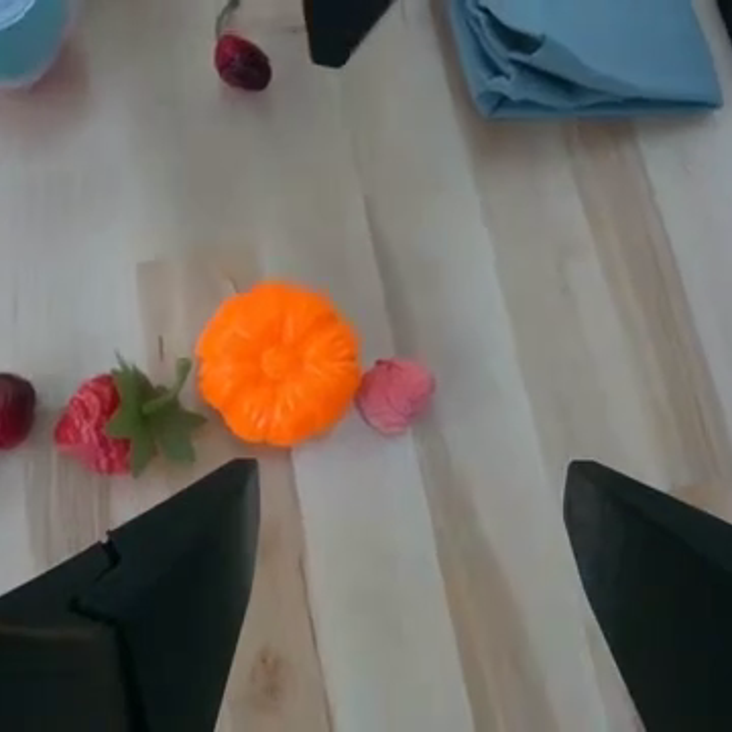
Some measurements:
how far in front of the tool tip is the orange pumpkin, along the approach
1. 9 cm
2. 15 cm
1. 9 cm
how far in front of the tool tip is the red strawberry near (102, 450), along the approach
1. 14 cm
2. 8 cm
2. 8 cm
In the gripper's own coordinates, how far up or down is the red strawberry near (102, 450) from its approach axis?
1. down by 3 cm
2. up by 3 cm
1. down by 3 cm
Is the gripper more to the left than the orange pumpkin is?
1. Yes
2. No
2. No
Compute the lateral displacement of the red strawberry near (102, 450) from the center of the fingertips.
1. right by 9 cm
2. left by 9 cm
2. left by 9 cm
